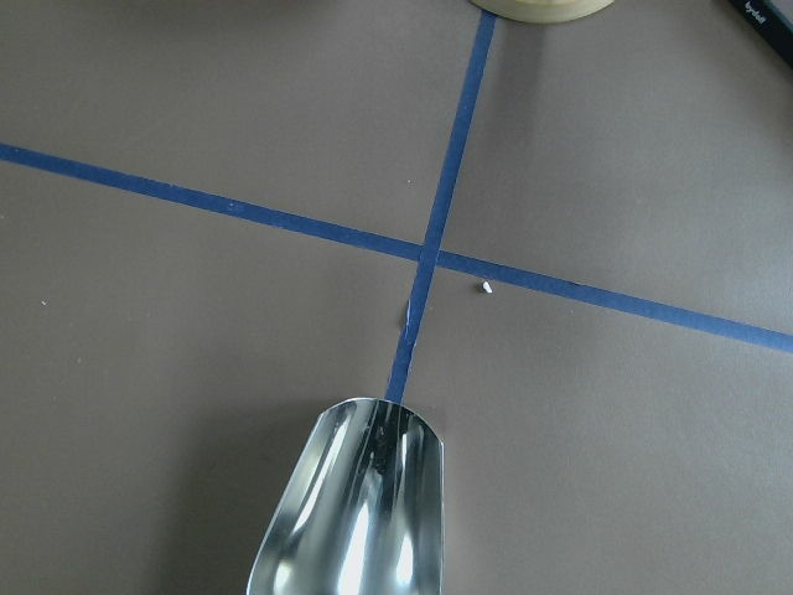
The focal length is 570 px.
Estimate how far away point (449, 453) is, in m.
0.33
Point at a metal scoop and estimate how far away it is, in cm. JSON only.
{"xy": [356, 526], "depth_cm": 30.6}
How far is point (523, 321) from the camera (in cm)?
33.8
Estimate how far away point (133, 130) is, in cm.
34.9
